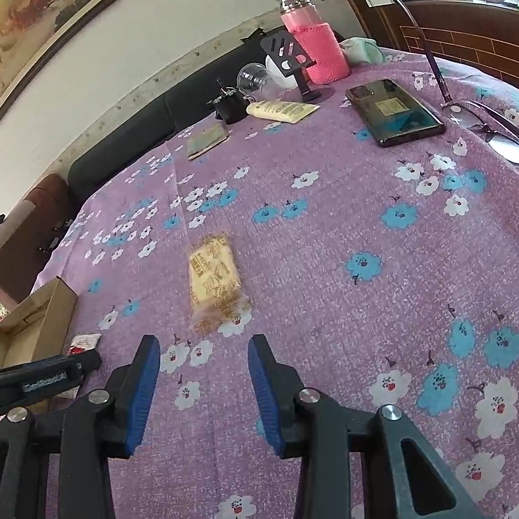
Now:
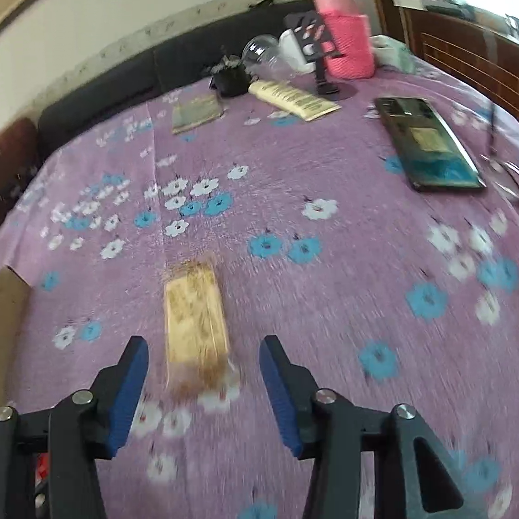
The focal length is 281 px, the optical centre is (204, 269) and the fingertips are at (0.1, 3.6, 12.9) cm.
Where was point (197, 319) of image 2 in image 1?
[213, 270]
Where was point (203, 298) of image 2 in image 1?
[218, 256]
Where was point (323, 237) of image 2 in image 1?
[309, 197]
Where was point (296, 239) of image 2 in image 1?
[288, 204]
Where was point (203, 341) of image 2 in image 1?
[219, 282]
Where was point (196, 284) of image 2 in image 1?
[212, 249]
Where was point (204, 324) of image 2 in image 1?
[219, 271]
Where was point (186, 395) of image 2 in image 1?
[208, 328]
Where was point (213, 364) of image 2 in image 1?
[227, 295]
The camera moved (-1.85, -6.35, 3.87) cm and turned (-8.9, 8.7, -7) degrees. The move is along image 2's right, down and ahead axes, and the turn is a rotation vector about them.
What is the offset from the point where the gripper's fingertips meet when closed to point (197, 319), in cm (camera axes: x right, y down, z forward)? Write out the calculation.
Same point in image 1: (213, 270)
Lens distortion: small
Corrected for the turn = (213, 270) rotated by (8.9, -8.7, 7) degrees = (173, 224)
Shift in y = 224 − 319 = -95 px
Pixels from centre = 224 − 269 = -45 px
Depth = (focal length × move down − pixels from centre × move ahead) ÷ shift = (281 × (-6.35) − (-45) × 3.87) ÷ (-95) = (-1784.35 − (-174.15)) ÷ (-95) = -1610.2 ÷ (-95) = 16.9 cm
Right of the camera = (x − centre x) × depth ÷ focal length = (197 − 204) × 16.9 ÷ 281 = -0.4 cm
Down from the camera = (y − centre y) × depth ÷ focal length = (319 − 269) × 16.9 ÷ 281 = 3.0 cm
Offset = (right, down, depth) − fingertips = (-0.4, 3.0, 16.9) − (0.1, 3.6, 12.9) = (-0.5, -0.6, 4.0) cm
Is that point where the fingertips would close? no
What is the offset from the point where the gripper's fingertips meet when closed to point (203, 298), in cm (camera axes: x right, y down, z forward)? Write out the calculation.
Same point in image 1: (218, 256)
Lens distortion: small
Corrected for the turn = (218, 256) rotated by (8.9, -8.7, 7) degrees = (179, 211)
Shift in y = 211 − 298 = -87 px
Pixels from centre = 211 − 269 = -58 px
Depth = (focal length × move down − pixels from centre × move ahead) ÷ shift = (281 × (-6.35) − (-58) × 3.87) ÷ (-87) = (-1784.35 − (-224.46)) ÷ (-87) = -1559.89 ÷ (-87) = 17.9 cm
Right of the camera = (x − centre x) × depth ÷ focal length = (203 − 204) × 17.9 ÷ 281 = -0.1 cm
Down from the camera = (y − centre y) × depth ÷ focal length = (298 − 269) × 17.9 ÷ 281 = 1.8 cm
Offset = (right, down, depth) − fingertips = (-0.1, 1.8, 17.9) − (0.1, 3.6, 12.9) = (-0.2, -1.8, 5.0) cm
Is that point where the fingertips would close? no
